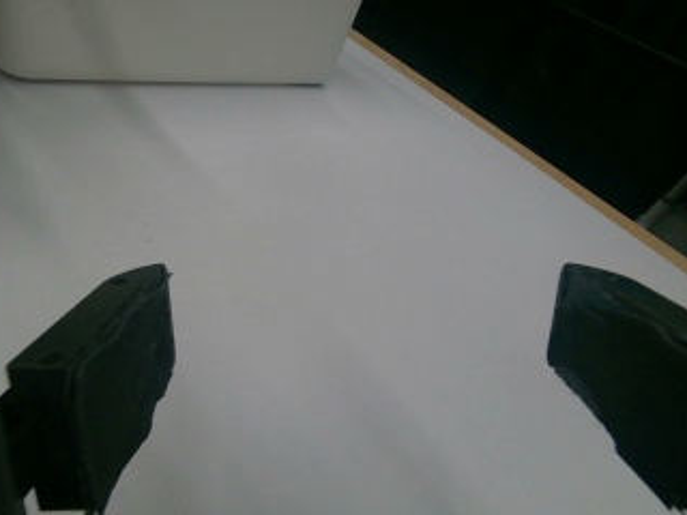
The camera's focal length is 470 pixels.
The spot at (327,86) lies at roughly 435 mm from the camera.
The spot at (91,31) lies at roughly 273 mm from the camera.
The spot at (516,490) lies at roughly 187 mm from the camera.
